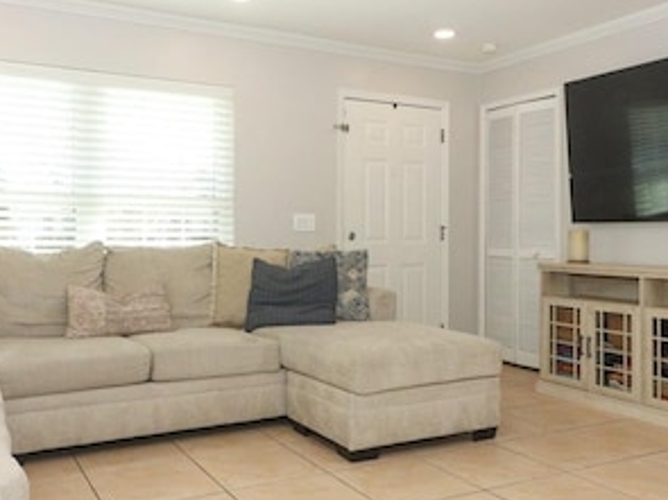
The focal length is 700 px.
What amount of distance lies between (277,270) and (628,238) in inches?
91.4

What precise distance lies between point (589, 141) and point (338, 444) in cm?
271

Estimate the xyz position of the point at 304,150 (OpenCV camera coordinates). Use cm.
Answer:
(-22, -73, 505)

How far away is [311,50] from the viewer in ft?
16.6

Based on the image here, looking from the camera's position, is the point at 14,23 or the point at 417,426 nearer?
the point at 417,426

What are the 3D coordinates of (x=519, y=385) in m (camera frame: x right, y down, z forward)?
(1.28, 0.94, 4.90)

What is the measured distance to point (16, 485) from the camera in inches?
63.5

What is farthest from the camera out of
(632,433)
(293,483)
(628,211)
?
(628,211)

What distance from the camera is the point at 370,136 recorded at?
5315 millimetres

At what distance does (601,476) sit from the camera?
10.1ft

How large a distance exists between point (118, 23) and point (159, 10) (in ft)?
0.90

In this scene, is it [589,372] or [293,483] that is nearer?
[293,483]

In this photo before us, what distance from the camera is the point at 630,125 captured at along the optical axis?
4.39 metres

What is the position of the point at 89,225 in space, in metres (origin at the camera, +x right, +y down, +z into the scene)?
(-1.54, -0.16, 4.34)

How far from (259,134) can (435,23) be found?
1.42m

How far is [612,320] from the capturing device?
167 inches

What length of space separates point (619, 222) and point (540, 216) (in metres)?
0.73

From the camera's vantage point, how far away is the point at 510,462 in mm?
3257

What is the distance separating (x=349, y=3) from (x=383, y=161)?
4.72 feet

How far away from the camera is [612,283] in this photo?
4.65 meters

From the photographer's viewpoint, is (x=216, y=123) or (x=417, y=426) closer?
(x=417, y=426)

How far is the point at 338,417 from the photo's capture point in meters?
3.30

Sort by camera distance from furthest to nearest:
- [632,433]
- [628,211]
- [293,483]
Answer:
[628,211] > [632,433] > [293,483]
